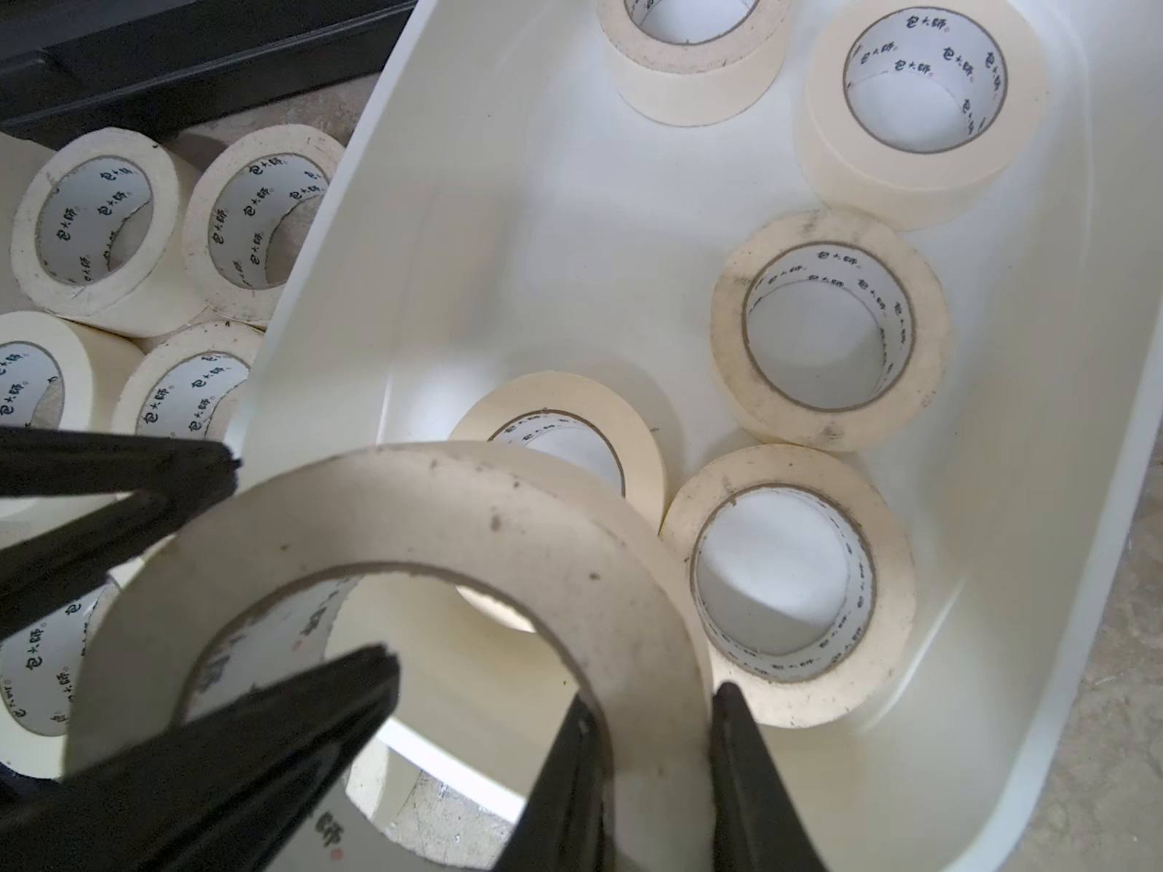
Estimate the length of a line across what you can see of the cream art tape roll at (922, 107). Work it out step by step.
True span ≈ 11.8 cm
Edges: (797, 114), (1042, 114)
Span in pixels = 1042 − 797 = 245 px
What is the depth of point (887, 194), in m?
0.250
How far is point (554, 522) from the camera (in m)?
0.080
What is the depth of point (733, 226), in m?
0.288
